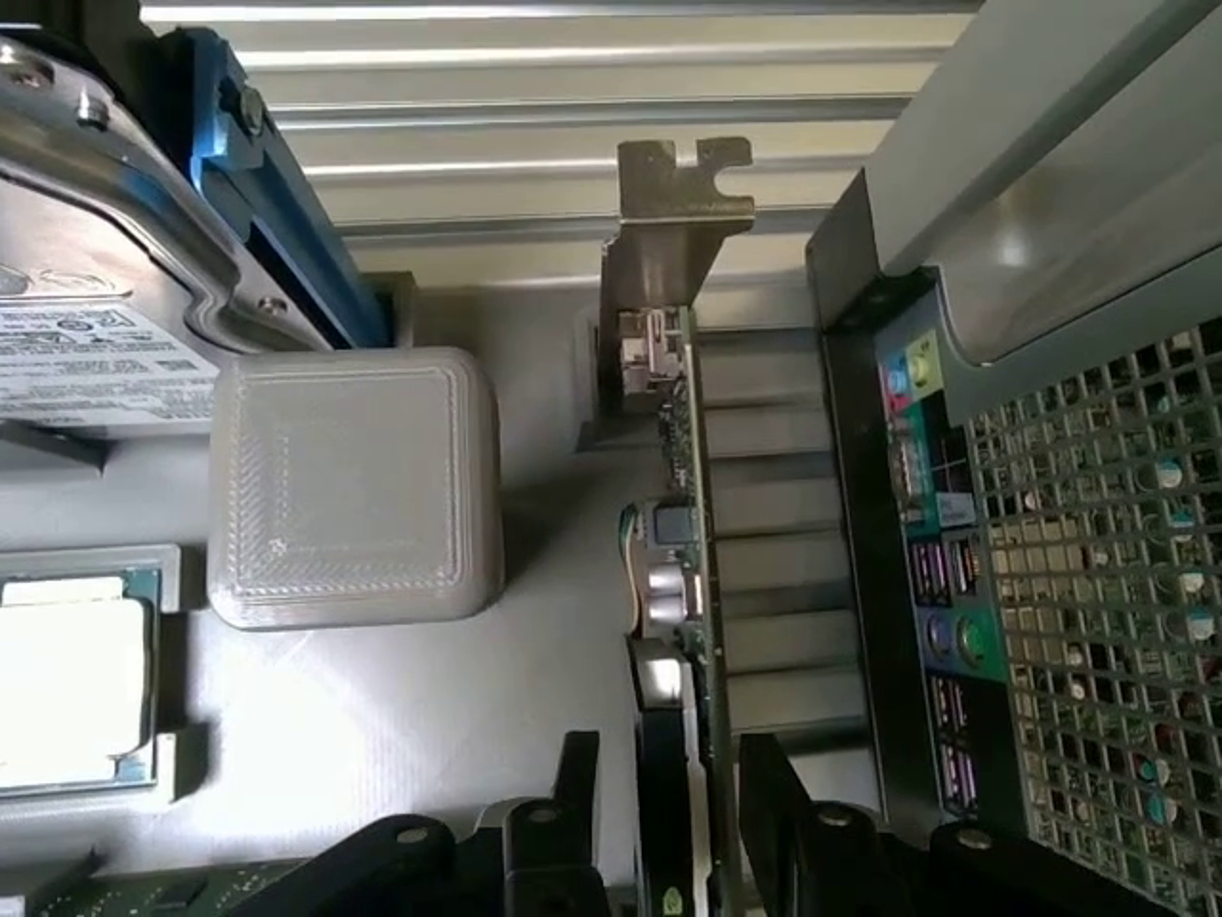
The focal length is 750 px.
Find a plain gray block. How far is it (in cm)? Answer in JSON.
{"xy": [342, 488], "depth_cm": 7.4}
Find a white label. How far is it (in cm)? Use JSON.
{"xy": [94, 342], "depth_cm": 13.2}
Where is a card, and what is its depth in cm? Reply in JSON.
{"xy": [671, 574], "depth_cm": 14.4}
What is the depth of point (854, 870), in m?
0.084
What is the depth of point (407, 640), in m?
0.207
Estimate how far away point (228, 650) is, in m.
0.202
